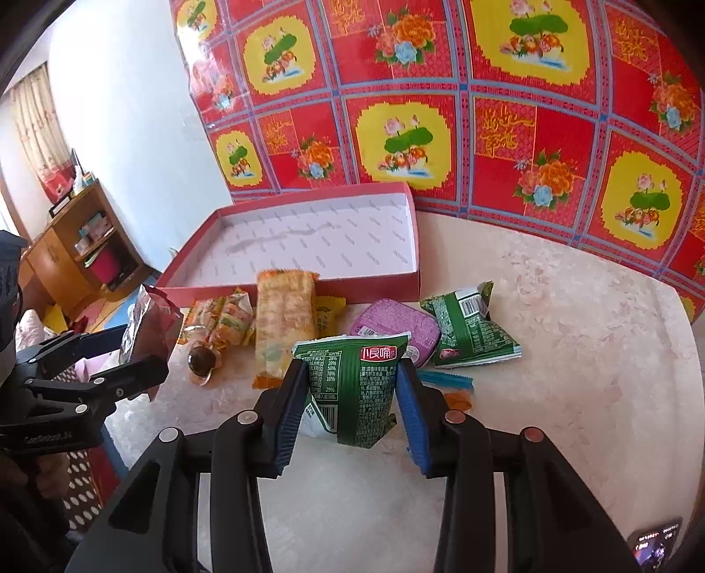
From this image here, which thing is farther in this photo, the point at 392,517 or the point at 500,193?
the point at 500,193

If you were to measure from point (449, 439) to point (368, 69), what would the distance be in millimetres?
322

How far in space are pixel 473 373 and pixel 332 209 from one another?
0.268 m

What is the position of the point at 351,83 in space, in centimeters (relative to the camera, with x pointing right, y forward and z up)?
(-0.2, 23.8, 23.9)

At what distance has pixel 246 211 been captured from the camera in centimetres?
35.9

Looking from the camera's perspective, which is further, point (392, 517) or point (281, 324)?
point (281, 324)

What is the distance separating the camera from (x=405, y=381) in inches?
3.88

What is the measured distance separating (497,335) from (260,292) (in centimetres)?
16.7

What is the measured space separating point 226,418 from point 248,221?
28.7 centimetres

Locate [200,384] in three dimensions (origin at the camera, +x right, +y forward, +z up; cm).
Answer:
(-12.6, 18.8, -7.3)

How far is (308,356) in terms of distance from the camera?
11.7 cm

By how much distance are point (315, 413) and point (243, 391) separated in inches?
3.80

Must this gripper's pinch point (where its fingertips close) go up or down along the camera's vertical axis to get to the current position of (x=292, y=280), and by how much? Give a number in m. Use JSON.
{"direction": "up", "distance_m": 0.047}

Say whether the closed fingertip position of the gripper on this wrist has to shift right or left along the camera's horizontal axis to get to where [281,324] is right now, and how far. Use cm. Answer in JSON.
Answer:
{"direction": "left", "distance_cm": 4.7}

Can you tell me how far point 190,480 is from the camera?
5.5cm

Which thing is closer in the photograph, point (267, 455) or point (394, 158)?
point (267, 455)

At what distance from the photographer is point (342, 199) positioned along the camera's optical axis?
335 millimetres

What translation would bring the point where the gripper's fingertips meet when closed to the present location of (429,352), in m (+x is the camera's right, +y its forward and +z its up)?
(0.049, 0.041, -0.001)

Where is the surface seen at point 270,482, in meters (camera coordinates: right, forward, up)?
(-0.052, 0.133, -0.116)

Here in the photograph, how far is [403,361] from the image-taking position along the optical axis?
0.112 metres

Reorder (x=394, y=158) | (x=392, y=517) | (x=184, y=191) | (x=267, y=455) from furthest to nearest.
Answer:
(x=184, y=191) → (x=394, y=158) → (x=392, y=517) → (x=267, y=455)

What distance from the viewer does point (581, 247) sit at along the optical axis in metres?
0.232

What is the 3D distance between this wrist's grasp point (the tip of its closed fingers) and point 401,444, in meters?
0.060

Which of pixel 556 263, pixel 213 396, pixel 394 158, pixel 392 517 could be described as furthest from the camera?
pixel 394 158

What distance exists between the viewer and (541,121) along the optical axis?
17.2 centimetres

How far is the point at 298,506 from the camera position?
0.121 m

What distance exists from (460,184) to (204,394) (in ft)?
1.077
